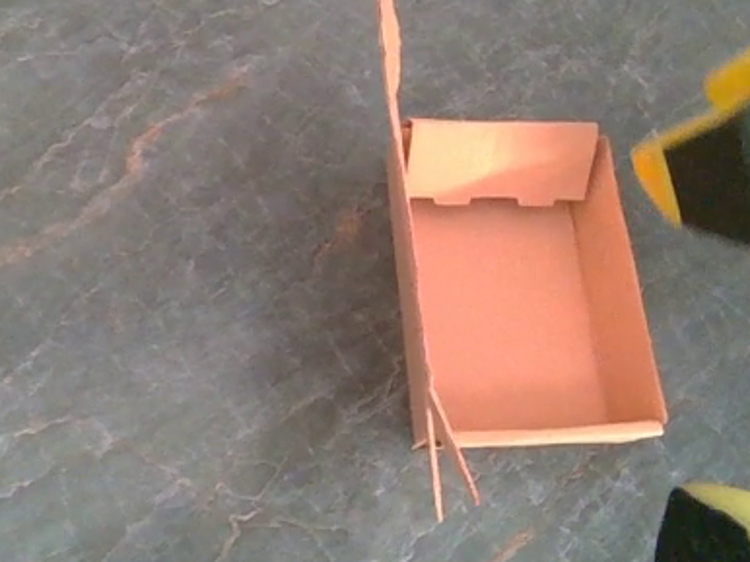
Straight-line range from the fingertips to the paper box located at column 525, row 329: 318 mm.
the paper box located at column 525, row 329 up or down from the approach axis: Down.
